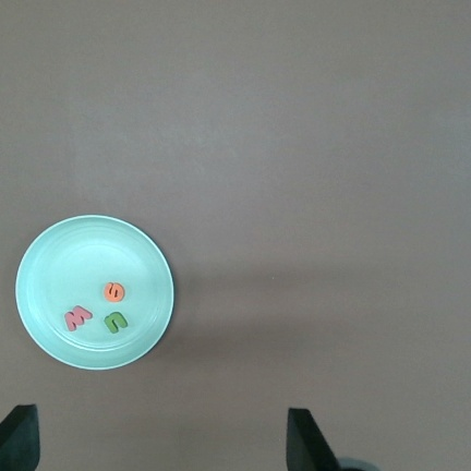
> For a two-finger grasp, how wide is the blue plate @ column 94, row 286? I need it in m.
Around 0.197 m.
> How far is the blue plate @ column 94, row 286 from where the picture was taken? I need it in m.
Around 0.548 m.
